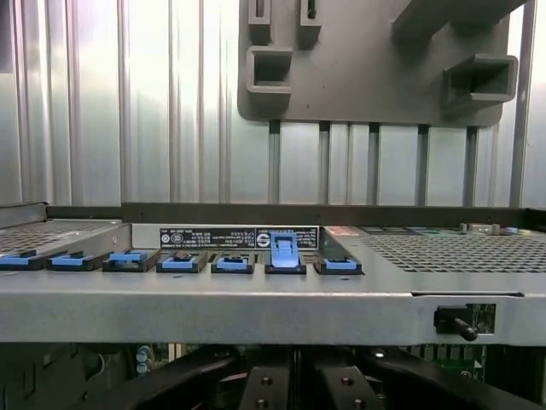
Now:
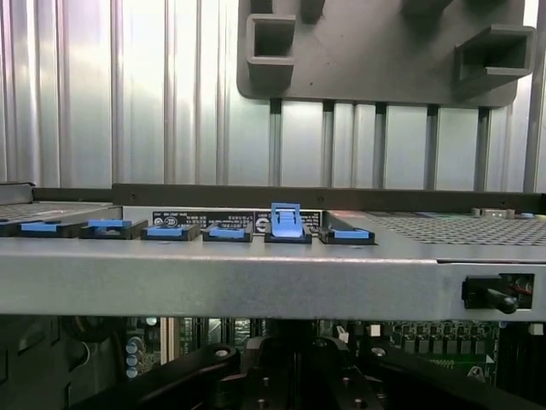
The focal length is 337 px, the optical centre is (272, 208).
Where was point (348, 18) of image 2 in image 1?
[342, 44]
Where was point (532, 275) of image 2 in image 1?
[494, 305]
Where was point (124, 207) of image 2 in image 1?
[133, 225]
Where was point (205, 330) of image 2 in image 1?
hidden
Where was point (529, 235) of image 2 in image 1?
[504, 257]
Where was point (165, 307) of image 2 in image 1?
[181, 336]
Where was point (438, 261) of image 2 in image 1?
[412, 294]
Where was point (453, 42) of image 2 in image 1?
[441, 66]
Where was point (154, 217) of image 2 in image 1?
[161, 234]
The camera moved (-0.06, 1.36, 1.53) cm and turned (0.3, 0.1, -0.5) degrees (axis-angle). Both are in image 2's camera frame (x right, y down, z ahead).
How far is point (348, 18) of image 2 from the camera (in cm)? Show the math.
Same point in image 1: (342, 44)
Lens distortion: small
Corrected for the turn = (342, 44) rotated by (-0.3, -0.1, 0.5) degrees = (343, 47)
Parallax in y = 47 - 18 = 29 px
Pixels from centre = 47 - 208 = -161 px
Depth = (focal length · move down - pixels from centre · move ahead) / parallax = (337 · 1.36 - (-161) · 1.53) / 29 = (458.32 - (-246.33)) / 29 = 704.65 / 29 = 24.3 cm
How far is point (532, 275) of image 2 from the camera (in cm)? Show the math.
Same point in image 1: (494, 305)
Lens distortion: small
Corrected for the turn = (494, 305) rotated by (-0.3, -0.1, 0.5) degrees = (493, 309)
Parallax in x = 493 - 532 = -39 px
Pixels from centre = 493 - 272 = 221 px
Depth = (focal length · move right - pixels from centre · move ahead) / parallax = (337 · (-0.06) - 221 · 1.53) / (-39) = (-20.22 - 338.13) / (-39) = -358.35 / (-39) = 9.2 cm
